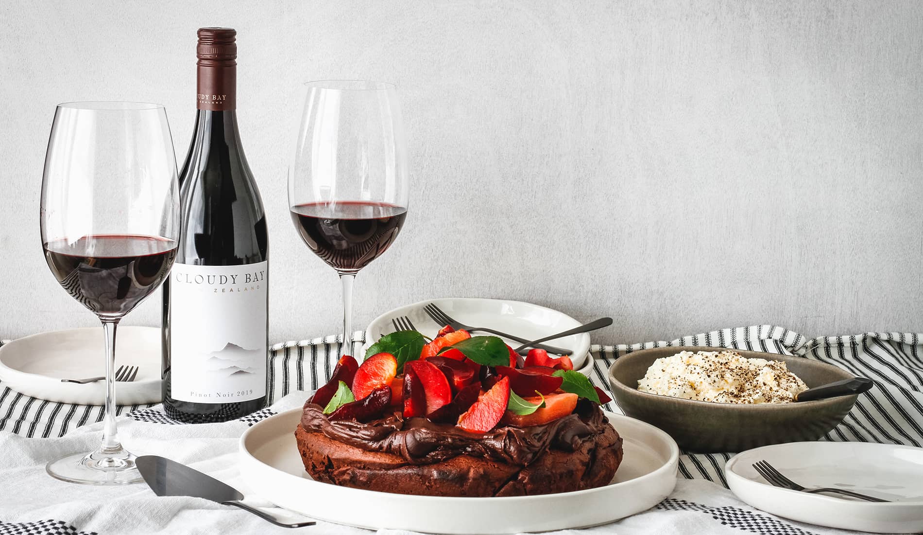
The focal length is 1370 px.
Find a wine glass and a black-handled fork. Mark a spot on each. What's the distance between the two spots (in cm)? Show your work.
Wine glass: pixel (107, 235), depth ≈ 85.1 cm
Black-handled fork: pixel (528, 344), depth ≈ 107.4 cm
Offset in the image plane ≈ 28.5 cm
Depth offset = 107.4 - 85.1 = 22.3 cm
Straight-line distance = √(offset in the image plane² + depth offset²) = √(28.5² + 22.3²) = 36.2 cm
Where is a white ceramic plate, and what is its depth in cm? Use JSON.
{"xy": [494, 320], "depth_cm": 120.9}
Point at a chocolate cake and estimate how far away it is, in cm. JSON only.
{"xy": [461, 454], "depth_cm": 81.7}
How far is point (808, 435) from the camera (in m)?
0.950
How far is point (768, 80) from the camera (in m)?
1.222
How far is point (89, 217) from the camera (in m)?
0.849
